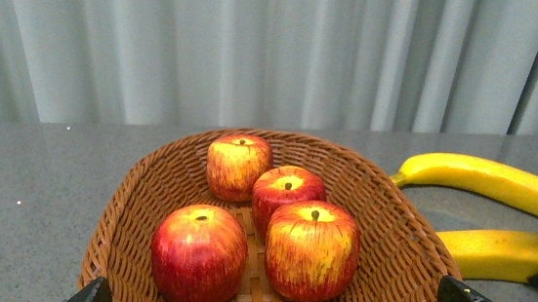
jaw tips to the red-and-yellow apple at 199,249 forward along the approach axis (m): 0.127
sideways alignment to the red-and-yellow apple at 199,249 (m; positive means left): 0.030
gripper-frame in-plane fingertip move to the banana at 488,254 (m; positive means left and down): [-0.206, 0.131]
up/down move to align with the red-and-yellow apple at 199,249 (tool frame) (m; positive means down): 0.085
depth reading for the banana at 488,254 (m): 0.324
